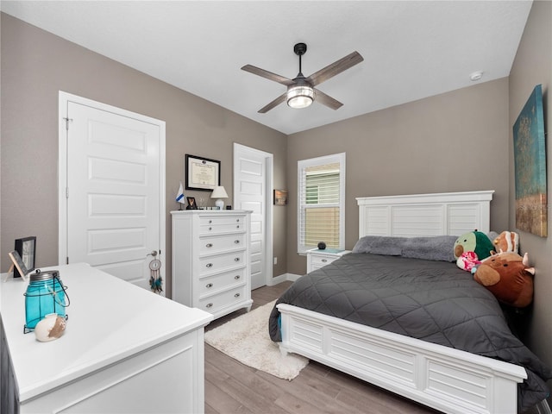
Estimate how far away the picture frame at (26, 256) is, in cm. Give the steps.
Opposite edges: (27, 236), (26, 274)
Actual span ≈ 23.2 cm
Apparent span = √((27 - 26)² + (274 - 236)²) = 38 px
Focal length ≈ 250 px
Depth = focal length × actual span / apparent span = 250 × 23.2 / 38 = 152.6 cm
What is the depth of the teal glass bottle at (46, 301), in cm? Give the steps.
Opposite edges: (33, 272), (33, 331)
Actual span ≈ 19.2 cm
Apparent span = 331 - 272 = 59 px
Depth = focal length × actual span / apparent span = 250 × 19.2 / 59 = 81.4 cm
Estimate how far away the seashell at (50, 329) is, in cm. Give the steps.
Opposite edges: (34, 328), (65, 328)
Actual span ≈ 9.4 cm
Apparent span = 65 - 34 = 31 px
Depth = focal length × actual span / apparent span = 250 × 9.4 / 31 = 75.8 cm
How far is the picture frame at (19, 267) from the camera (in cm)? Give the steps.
Opposite edges: (9, 252), (26, 280)
Actual span ≈ 18.2 cm
Apparent span = √((26 - 9)² + (280 - 252)²) = 33 px
Depth = focal length × actual span / apparent span = 250 × 18.2 / 33 = 137.9 cm
